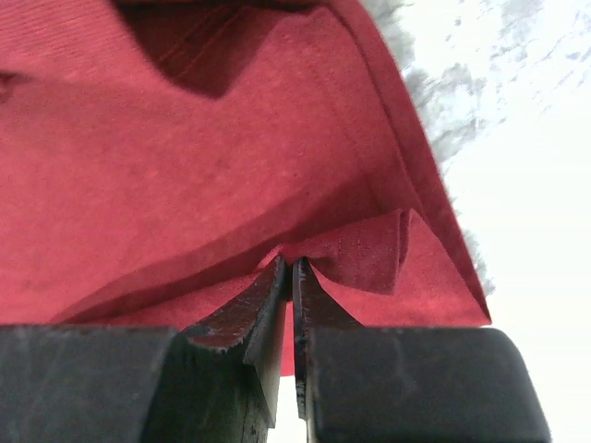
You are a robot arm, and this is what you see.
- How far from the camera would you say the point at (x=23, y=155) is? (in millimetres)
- The range from the camera to the point at (x=23, y=155) is 190 millimetres.
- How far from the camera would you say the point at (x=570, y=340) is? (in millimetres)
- The range from the camera to the point at (x=570, y=340) is 205 millimetres.
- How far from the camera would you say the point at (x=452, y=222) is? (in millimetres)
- The range from the camera to the point at (x=452, y=222) is 173 millimetres.
